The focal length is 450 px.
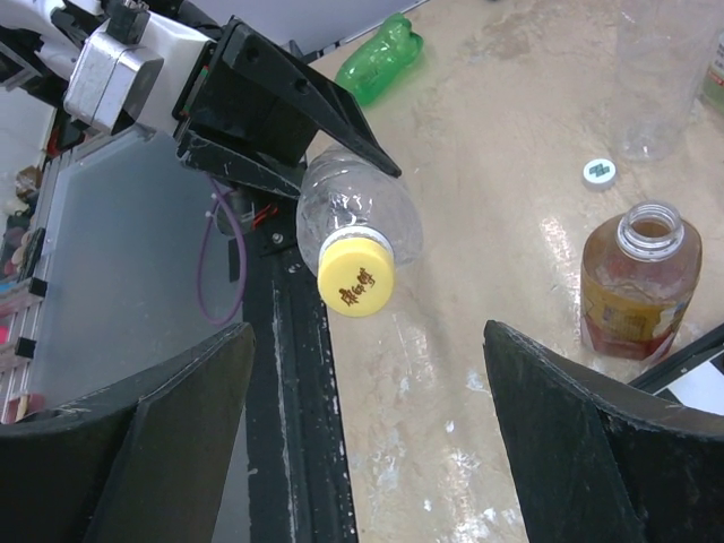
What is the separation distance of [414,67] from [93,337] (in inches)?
23.75

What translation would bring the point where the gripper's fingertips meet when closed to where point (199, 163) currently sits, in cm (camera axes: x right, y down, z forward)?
(-10.0, -8.6, 11.3)

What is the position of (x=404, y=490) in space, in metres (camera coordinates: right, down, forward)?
(0.030, 0.193, 0.402)

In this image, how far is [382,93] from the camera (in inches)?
23.91

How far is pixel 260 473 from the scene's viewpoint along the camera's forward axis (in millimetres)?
458

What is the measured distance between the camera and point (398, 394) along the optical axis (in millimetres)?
439

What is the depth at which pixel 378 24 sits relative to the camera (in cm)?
70.8

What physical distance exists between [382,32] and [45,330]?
26.98 inches

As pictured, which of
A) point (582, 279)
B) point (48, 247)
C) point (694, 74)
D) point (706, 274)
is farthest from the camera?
point (48, 247)

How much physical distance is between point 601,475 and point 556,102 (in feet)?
1.66

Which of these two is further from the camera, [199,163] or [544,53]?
[544,53]

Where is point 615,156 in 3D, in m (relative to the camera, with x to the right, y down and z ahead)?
(0.245, -0.122, 0.441)

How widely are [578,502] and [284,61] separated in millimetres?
248

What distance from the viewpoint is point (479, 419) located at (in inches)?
15.76

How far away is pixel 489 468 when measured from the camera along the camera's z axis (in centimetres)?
38.1

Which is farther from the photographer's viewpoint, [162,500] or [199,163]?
[199,163]

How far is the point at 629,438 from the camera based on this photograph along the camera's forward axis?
0.07 metres

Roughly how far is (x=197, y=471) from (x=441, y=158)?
1.576 ft

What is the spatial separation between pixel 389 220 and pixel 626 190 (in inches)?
13.01

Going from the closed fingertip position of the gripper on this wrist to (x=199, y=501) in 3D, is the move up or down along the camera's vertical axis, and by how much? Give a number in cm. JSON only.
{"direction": "down", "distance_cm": 3.5}

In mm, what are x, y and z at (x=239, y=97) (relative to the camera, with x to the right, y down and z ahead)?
(-79, -108, 266)

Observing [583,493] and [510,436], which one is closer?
[583,493]

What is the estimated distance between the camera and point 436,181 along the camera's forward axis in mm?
518

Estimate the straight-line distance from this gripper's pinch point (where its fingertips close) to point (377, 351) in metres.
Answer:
0.32

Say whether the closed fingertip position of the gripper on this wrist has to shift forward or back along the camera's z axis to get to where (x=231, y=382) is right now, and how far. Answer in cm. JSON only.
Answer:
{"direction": "back", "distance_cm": 2.3}

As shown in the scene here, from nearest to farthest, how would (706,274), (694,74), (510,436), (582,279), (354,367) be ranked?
(510,436)
(582,279)
(694,74)
(706,274)
(354,367)

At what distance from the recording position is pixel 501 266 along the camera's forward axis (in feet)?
1.46
